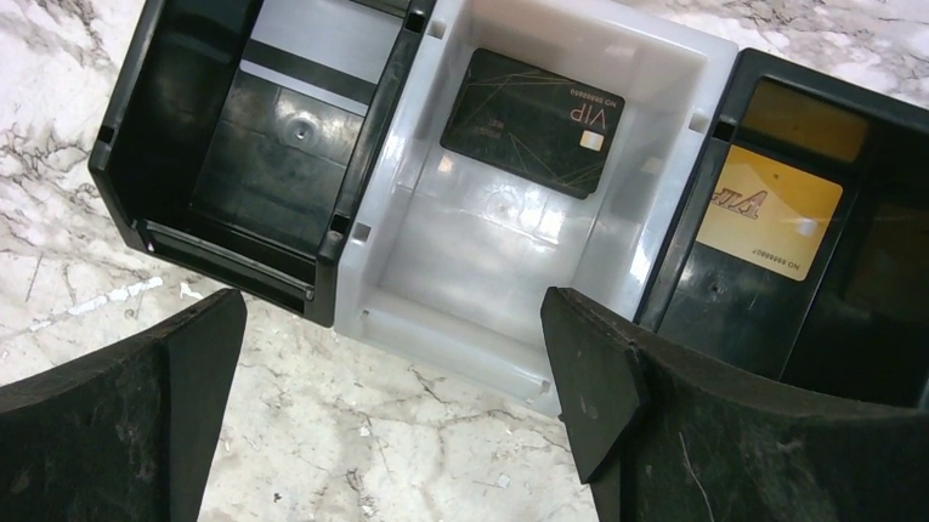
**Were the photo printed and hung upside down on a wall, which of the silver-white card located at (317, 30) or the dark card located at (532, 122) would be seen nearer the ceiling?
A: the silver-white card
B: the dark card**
B

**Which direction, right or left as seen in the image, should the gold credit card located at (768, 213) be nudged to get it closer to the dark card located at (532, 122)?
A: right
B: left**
B

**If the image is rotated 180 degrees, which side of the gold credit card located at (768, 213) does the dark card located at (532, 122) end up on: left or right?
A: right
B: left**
A

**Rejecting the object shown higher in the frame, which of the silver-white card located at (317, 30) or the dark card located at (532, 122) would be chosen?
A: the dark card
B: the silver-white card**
A

